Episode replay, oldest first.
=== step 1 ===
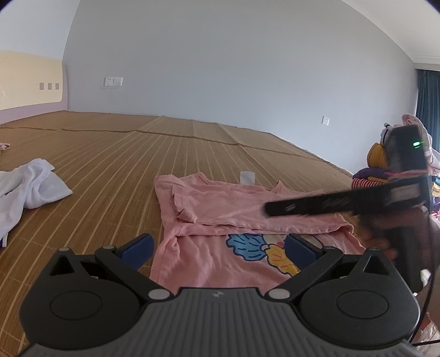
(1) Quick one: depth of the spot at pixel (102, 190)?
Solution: 28.9 cm or so.
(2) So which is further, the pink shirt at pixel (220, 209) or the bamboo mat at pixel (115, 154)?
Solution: The bamboo mat is more distant.
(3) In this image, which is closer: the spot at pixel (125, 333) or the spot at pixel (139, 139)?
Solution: It's the spot at pixel (125, 333).
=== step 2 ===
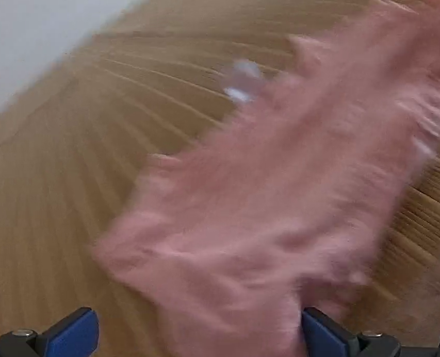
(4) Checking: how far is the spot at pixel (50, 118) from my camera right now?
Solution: I'd say 71.1 cm.
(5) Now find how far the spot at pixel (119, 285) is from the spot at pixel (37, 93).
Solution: Somewhere around 112.5 cm.
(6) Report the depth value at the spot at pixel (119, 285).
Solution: Looks like 23.8 cm.
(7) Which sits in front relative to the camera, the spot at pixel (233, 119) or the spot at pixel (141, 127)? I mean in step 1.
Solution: The spot at pixel (141, 127).
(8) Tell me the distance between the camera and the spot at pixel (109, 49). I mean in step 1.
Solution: I'd estimate 140.8 cm.
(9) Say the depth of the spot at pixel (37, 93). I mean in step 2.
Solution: About 115.8 cm.
